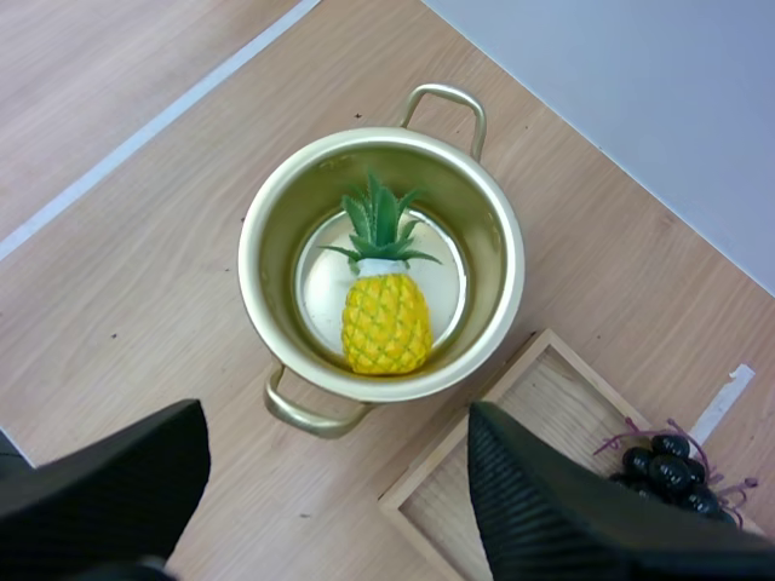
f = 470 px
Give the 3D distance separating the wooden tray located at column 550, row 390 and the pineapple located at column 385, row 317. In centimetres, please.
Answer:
About 13.0 cm apart.
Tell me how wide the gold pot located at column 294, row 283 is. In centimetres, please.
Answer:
It measures about 16.3 cm.
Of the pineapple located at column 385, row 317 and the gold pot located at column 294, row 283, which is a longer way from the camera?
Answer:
Looks like the gold pot.
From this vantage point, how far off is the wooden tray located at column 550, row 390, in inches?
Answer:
The depth is 12.5 in.
